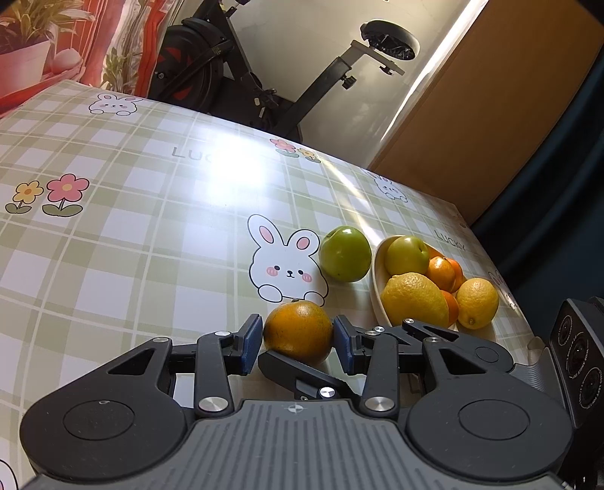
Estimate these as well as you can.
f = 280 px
Question: If the orange seen at (298, 331) tows the lemon behind it, which way is the pair heading in the image, left or right?
1) right 2) left
Answer: 2

Question: Going by the picture, should the lemon be shifted right or left to make it less off-centre?
1) left 2) right
Answer: 1

Question: Lowering the maximum range of a depth filter until one of the green apple or the orange seen at (298, 331) is dropped, which goes first?
1) the green apple 2) the orange
Answer: 1

Question: By the rule that equal-sized things look smaller with distance, which of two equal-sized objects at these positions would seem smallest, the green apple or the orange seen at (298, 331)?
1) the green apple 2) the orange
Answer: 1

